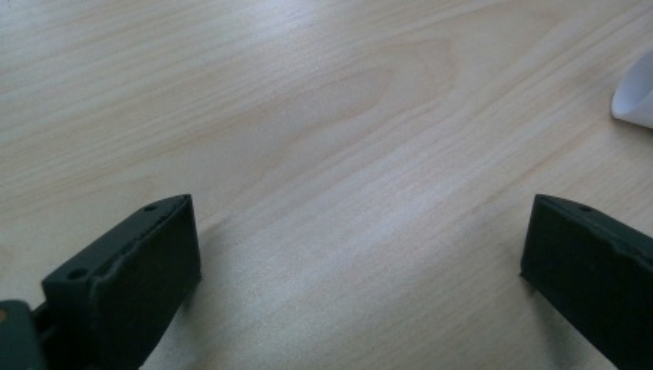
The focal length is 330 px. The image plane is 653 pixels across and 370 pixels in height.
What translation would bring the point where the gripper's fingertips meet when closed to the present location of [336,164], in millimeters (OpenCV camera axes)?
(-7, -13, 0)

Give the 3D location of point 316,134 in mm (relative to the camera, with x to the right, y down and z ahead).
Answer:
(-3, -17, 118)

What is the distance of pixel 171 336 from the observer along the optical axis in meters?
0.09

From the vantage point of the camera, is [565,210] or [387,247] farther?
[387,247]

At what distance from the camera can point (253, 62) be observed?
133mm

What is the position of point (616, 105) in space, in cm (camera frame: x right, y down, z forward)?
(10.8, -2.9, 12.2)

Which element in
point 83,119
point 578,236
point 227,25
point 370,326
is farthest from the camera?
point 227,25

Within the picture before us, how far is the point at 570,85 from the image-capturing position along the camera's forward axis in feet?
0.42

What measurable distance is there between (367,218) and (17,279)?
105 mm

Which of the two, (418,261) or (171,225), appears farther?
(418,261)

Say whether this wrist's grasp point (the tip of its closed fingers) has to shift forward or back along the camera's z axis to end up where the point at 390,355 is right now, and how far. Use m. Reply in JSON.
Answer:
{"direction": "back", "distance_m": 0.024}

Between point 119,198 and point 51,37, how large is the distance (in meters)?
0.09

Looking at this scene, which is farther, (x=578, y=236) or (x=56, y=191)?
(x=56, y=191)

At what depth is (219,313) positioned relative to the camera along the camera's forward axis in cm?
9.3

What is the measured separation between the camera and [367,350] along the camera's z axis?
89 mm

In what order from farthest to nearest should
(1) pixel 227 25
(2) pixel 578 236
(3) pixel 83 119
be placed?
(1) pixel 227 25, (3) pixel 83 119, (2) pixel 578 236

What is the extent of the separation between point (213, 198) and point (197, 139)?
2.4 cm

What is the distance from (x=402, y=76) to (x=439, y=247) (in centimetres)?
6.8

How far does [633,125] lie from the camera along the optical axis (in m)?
0.12

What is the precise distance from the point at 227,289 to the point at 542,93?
13.2 centimetres

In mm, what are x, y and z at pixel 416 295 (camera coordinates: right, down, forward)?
(26, 32, 95)

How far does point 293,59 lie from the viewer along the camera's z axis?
13.4cm

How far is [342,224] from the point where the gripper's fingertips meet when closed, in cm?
1.2

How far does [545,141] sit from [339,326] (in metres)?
0.10

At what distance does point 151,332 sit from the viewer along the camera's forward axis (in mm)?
67

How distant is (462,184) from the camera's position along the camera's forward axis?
4.31 inches

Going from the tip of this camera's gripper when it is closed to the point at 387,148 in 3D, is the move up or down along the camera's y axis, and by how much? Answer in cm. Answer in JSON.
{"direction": "up", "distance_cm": 1.9}
